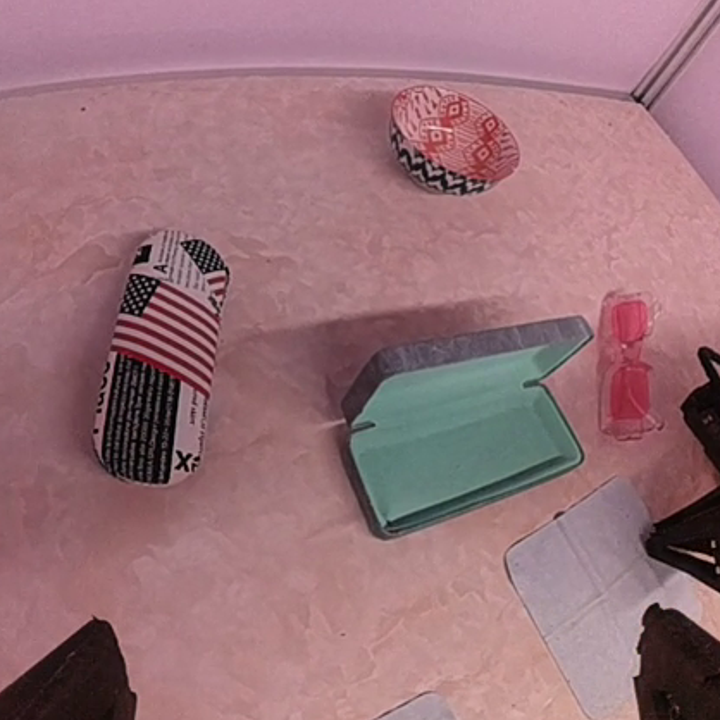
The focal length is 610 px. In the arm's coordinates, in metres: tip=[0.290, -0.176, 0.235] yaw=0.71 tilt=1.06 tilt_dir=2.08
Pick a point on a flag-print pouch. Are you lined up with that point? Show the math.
Flag-print pouch: at (161, 362)
Spot straight below the gripper: (231, 685)
Offset right in the image ≈ -0.056 m
Offset up in the image ≈ 0.159 m
Image right, in the arm's axes = (cos(yaw), sin(yaw)) = (cos(0.71), sin(0.71)) = (0.758, 0.652)
Image up, in the arm's axes = (-sin(yaw), cos(yaw)) = (-0.652, 0.758)
Move = offset right * image right + offset up * image up = -0.056 * (0.758, 0.652) + 0.159 * (-0.652, 0.758) = (-0.146, 0.084) m
Goal = tip + move = (0.290, -0.176) + (-0.146, 0.084) = (0.144, -0.092) m
Distance to move = sqrt((-0.146)^2 + 0.084^2) = 0.168 m
Lined up (within 0.02 m)? 0.168 >= 0.02, so no
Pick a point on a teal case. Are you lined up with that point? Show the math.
Teal case: at (460, 428)
Spot straight below the gripper: (231, 685)
Offset right in the image ≈ 0.136 m
Offset up in the image ≈ 0.166 m
Image right, in the arm's axes = (cos(yaw), sin(yaw)) = (cos(0.71), sin(0.71)) = (0.758, 0.652)
Image up, in the arm's axes = (-sin(yaw), cos(yaw)) = (-0.652, 0.758)
Move = offset right * image right + offset up * image up = 0.136 * (0.758, 0.652) + 0.166 * (-0.652, 0.758) = (-0.005, 0.215) m
Goal = tip + move = (0.290, -0.176) + (-0.005, 0.215) = (0.285, 0.039) m
Distance to move = sqrt((-0.005)^2 + 0.215^2) = 0.215 m
Lined up (within 0.02 m)? 0.215 >= 0.02, so no
